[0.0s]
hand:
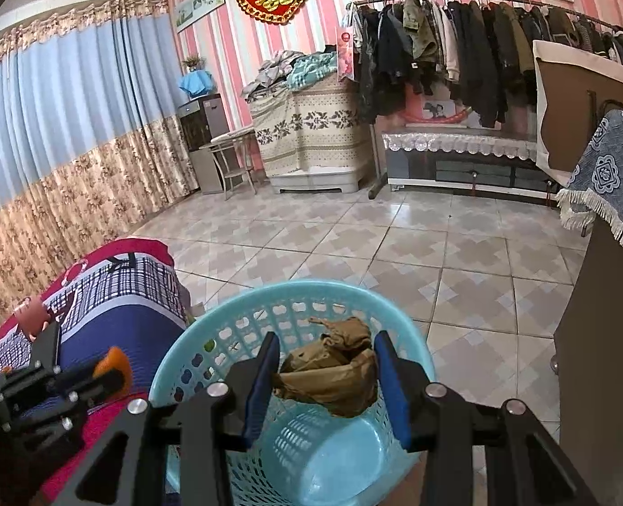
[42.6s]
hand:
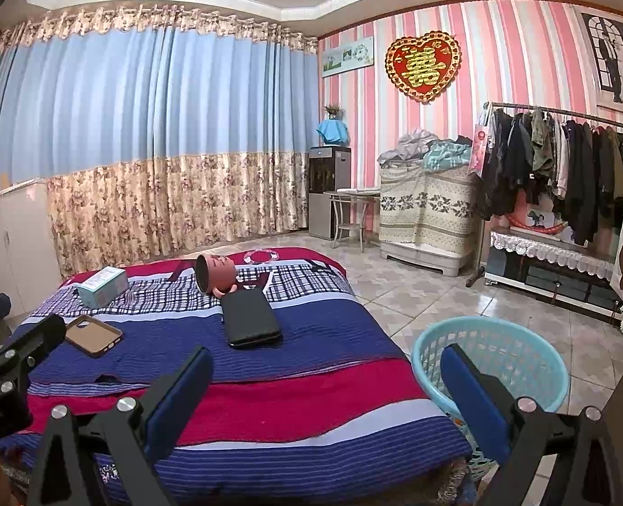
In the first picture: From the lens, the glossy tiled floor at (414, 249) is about 1.18 metres away.
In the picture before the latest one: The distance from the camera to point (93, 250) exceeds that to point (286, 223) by 0.33 metres.
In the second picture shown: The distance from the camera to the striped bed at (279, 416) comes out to 0.25 metres.
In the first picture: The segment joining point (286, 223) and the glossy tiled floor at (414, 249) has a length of 0.80 metres.
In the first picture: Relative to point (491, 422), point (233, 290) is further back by 1.13 metres.
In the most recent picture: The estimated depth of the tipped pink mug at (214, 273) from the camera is 0.51 metres.
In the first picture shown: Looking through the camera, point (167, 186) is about 2.60 metres away.
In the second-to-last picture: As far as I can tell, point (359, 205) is 1.69 metres from the camera.
